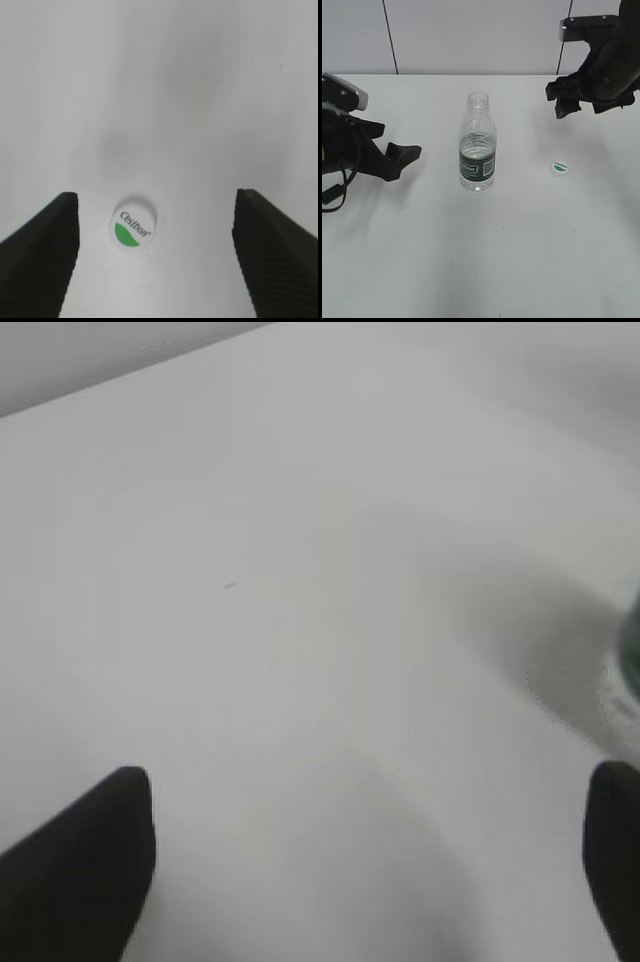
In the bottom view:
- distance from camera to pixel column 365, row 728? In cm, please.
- 20.1cm
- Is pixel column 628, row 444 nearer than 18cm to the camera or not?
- No
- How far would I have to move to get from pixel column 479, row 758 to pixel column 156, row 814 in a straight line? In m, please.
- 0.093m
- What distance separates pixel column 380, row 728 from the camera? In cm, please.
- 20.1cm
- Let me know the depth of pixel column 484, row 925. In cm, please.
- 16.0cm
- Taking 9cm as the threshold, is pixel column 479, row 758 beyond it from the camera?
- Yes
